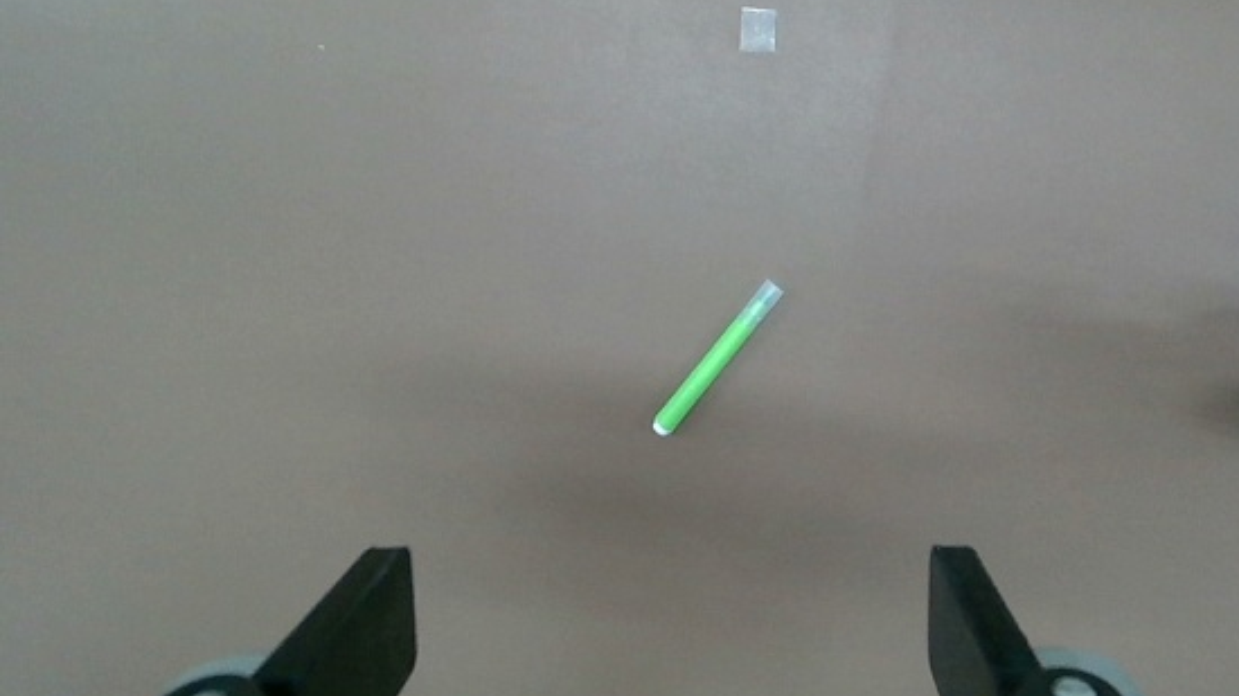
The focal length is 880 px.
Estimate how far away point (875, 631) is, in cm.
62.7
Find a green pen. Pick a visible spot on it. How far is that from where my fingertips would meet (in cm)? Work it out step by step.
Where the fingertips would meet: pixel (673, 565), depth: about 16.4 cm
Green pen: pixel (769, 293), depth: about 60.9 cm
Forward = object depth - fingertip depth = 60.9 - 16.4 = 44.5 cm
Right of the fingertips: about 3.9 cm
Down from the fingertips: about -2.1 cm
Distance = sqrt(forward^2 + right^2 + down^2) = sqrt(44.5^2 + 3.9^2 + (-2.1)^2) = 44.7 cm
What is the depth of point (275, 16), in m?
0.60
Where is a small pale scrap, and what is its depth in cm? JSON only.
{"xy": [758, 21], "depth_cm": 59.9}
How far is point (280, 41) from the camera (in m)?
0.60
